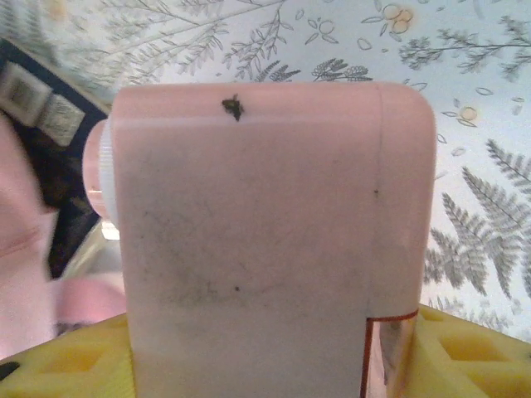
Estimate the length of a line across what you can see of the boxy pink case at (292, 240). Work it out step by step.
Physical size ≈ 6.0 cm
Edge pixels: (121, 240), (426, 240)
Size in pixels = 426 - 121 = 305 px
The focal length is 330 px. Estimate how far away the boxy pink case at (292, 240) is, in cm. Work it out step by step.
Depth = focal length × physical size / size in pixels = 330 × 6.0 / 305 = 6.5 cm
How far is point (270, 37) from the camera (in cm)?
19.3
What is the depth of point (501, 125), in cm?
17.8
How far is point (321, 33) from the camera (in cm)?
18.9
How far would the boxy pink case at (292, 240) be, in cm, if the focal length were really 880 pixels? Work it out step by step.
Depth = focal length × physical size / size in pixels = 880 × 6.0 / 305 = 17.3 cm
